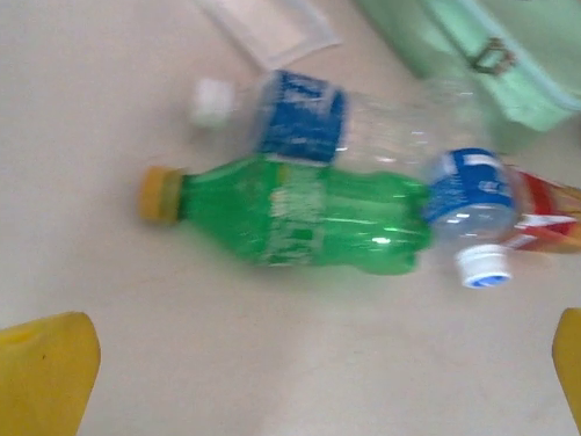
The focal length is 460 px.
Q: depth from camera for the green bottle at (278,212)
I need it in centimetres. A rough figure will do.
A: 23
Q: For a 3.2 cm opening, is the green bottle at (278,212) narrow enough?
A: no
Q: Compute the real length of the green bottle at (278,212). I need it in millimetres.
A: 157
